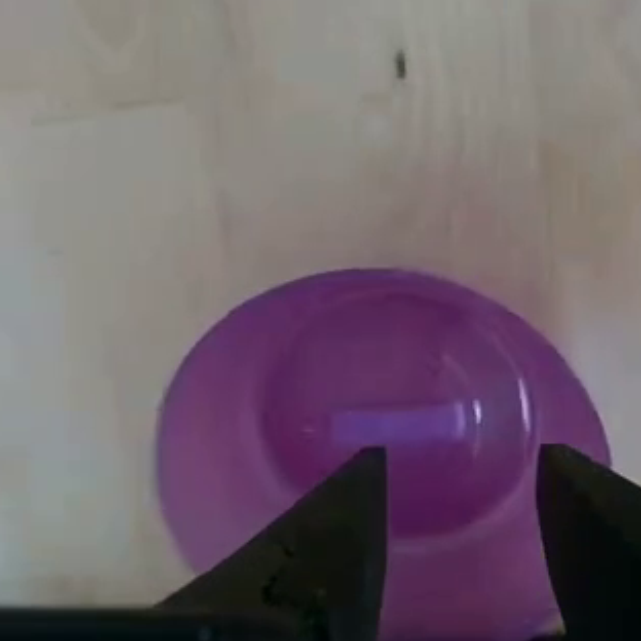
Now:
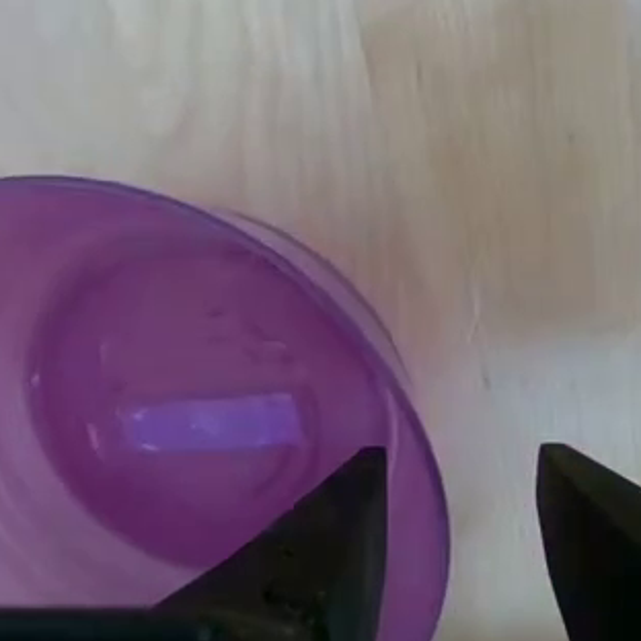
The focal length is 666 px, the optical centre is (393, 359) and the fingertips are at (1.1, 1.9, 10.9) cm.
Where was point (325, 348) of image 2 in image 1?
[491, 368]
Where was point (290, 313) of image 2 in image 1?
[465, 342]
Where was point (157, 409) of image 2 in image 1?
[350, 418]
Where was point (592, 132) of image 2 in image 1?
out of view
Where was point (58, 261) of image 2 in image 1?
[289, 331]
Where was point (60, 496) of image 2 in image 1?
[275, 486]
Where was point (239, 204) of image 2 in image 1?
[441, 266]
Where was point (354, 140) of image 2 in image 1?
[530, 228]
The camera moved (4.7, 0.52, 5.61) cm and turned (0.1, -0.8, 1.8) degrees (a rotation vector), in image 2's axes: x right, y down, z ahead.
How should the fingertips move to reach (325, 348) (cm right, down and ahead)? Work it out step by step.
Same point in image 1: (491, 368)
Lens distortion: small
Corrected for the turn = (491, 368) rotated by (-0.1, 0.8, -1.8) degrees = (501, 366)
Shift in x = 501 - 325 = 176 px
Pixels from centre = 501 - 393 = 108 px
Depth = (focal length * move right - pixels from centre * move ahead) / shift = (666 * 4.7 - 108 * 5.61) / 176 = (3130.2 - 605.88) / 176 = 2524.32 / 176 = 14.3 cm
Right of the camera = (x - centre x) * depth / focal length = (325 - 393) * 14.3 / 666 = -1.5 cm
Down from the camera = (y - centre y) * depth / focal length = (348 - 359) * 14.3 / 666 = -0.2 cm
Offset = (right, down, depth) - fingertips = (-1.5, -0.2, 14.3) - (1.1, 1.9, 10.9) = (-2.6, -2.1, 3.4) cm
Would the fingertips close on that exact spot? no
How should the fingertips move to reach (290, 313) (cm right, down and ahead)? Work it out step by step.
Same point in image 1: (465, 342)
Lens distortion: small
Corrected for the turn = (465, 342) rotated by (-0.1, 0.8, -1.8) degrees = (474, 341)
Shift in x = 474 - 290 = 184 px
Pixels from centre = 474 - 393 = 81 px
Depth = (focal length * move right - pixels from centre * move ahead) / shift = (666 * 4.7 - 81 * 5.61) / 184 = (3130.2 - 454.41) / 184 = 2675.79 / 184 = 14.5 cm
Right of the camera = (x - centre x) * depth / focal length = (290 - 393) * 14.5 / 666 = -2.2 cm
Down from the camera = (y - centre y) * depth / focal length = (313 - 359) * 14.5 / 666 = -1.0 cm
Offset = (right, down, depth) - fingertips = (-2.2, -1.0, 14.5) - (1.1, 1.9, 10.9) = (-3.3, -2.9, 3.6) cm
Would the fingertips close on that exact spot? no
